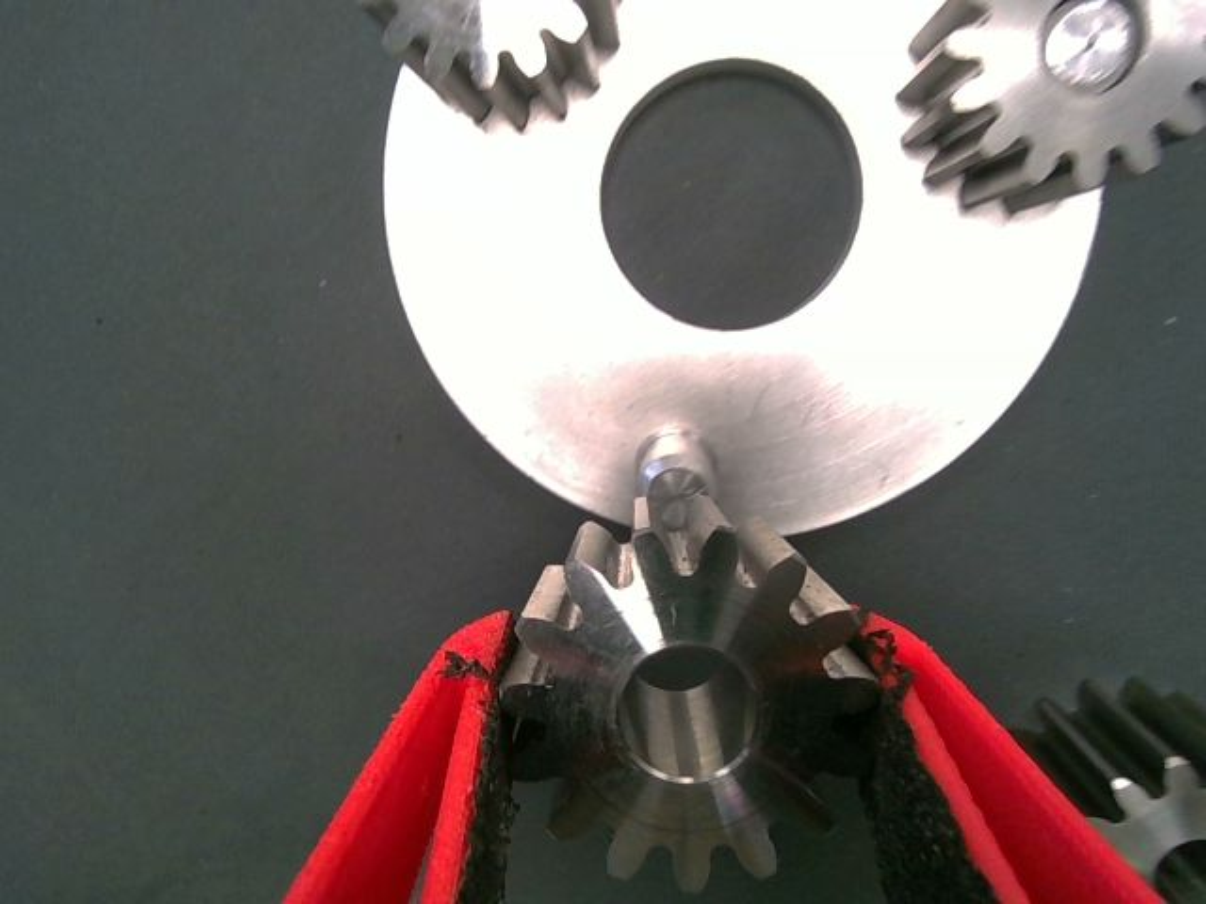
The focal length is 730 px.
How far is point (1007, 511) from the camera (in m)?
0.154
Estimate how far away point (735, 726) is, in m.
0.082
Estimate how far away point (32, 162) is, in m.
0.154
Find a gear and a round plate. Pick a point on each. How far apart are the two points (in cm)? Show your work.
Gear: at (1037, 95), depth ≈ 10.5 cm
Round plate: at (826, 409), depth ≈ 14.3 cm
Gap in the image plane ≈ 4.9 cm
Depth gap = 14.3 − 10.5 = 3.8 cm
Total distance = √(gap in the image plane² + depth gap²) = √(4.9² + 3.8²) = 6.2 cm
